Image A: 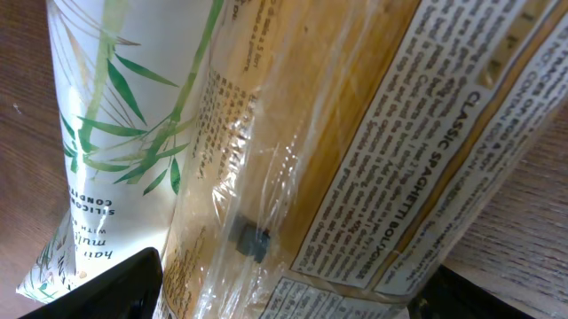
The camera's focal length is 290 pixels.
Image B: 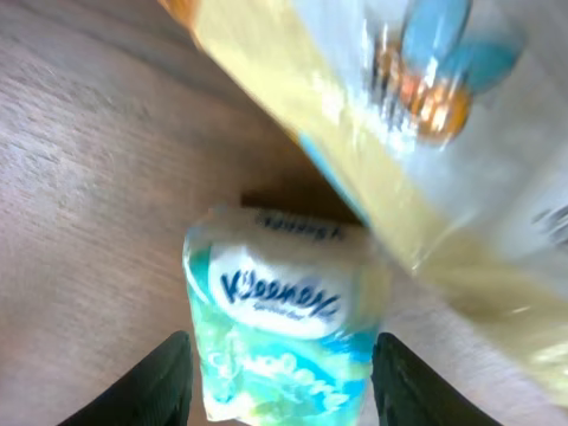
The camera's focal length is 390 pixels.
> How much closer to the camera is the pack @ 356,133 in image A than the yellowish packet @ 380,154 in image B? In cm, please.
3.9 cm
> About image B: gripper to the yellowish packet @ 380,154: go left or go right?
right
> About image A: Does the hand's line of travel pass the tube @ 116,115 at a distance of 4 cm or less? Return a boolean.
false
